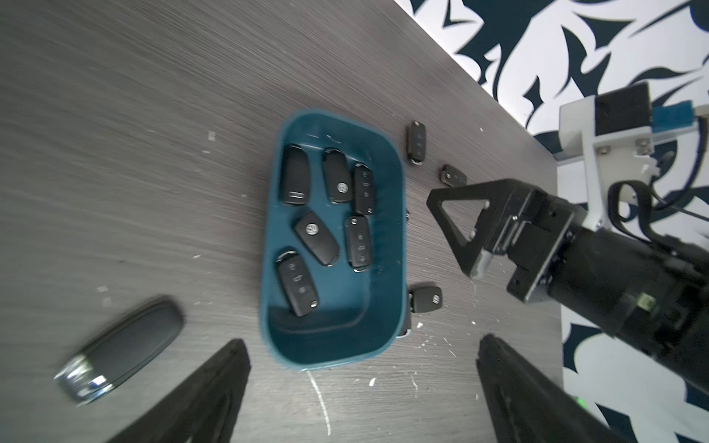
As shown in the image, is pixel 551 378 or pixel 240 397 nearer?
pixel 240 397

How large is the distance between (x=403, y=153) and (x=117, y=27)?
0.365 metres

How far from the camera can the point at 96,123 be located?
8.67 inches

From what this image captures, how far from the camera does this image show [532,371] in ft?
0.238

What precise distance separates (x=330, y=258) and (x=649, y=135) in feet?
0.908

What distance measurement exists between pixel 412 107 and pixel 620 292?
0.391 meters

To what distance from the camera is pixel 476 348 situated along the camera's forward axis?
45.6 cm

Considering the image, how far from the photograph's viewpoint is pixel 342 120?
0.284 metres

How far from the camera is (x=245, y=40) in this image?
301 mm

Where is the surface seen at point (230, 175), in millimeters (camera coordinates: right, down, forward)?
(-142, -40, 273)

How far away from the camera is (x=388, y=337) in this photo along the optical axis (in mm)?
279

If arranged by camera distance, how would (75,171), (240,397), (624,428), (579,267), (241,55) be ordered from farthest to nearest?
(624,428) → (241,55) → (75,171) → (579,267) → (240,397)

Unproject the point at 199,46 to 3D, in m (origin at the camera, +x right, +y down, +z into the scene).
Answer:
(-0.177, -0.173, 0.273)

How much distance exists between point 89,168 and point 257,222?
0.470 ft

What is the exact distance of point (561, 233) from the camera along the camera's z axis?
0.144 m

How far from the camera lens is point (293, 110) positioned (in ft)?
1.059

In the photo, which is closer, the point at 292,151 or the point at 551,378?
the point at 292,151
